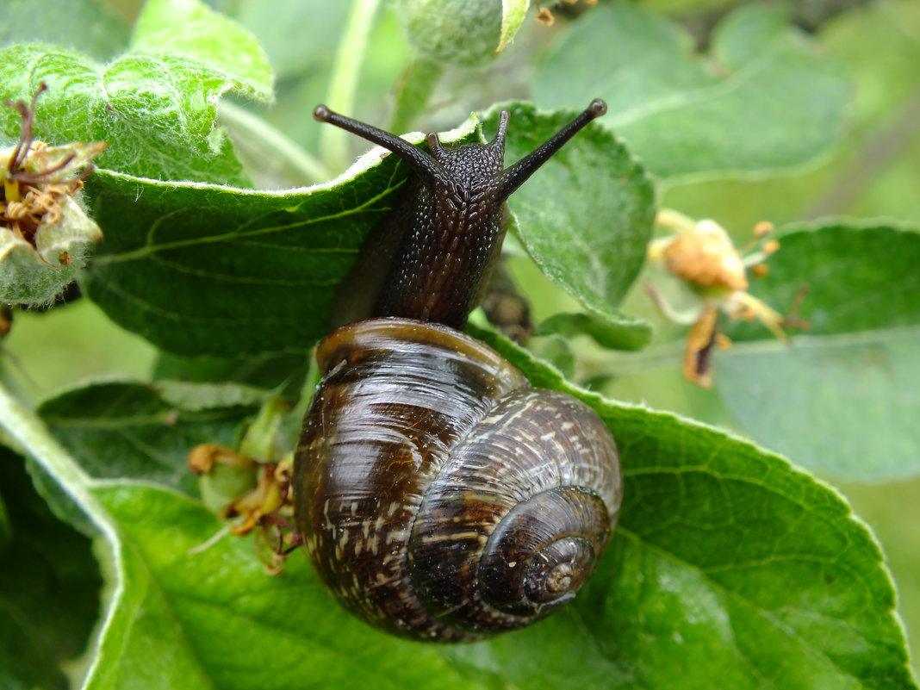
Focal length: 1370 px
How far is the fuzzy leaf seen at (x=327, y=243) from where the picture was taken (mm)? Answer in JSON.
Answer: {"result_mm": 80}
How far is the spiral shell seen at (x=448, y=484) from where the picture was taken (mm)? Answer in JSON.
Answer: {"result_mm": 78}
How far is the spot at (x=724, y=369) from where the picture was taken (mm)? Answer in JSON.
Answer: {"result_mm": 108}
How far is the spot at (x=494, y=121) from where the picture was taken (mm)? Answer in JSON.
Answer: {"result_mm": 81}
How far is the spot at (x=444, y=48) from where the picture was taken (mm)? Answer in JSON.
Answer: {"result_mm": 85}
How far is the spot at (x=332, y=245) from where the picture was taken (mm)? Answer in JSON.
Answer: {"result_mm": 80}
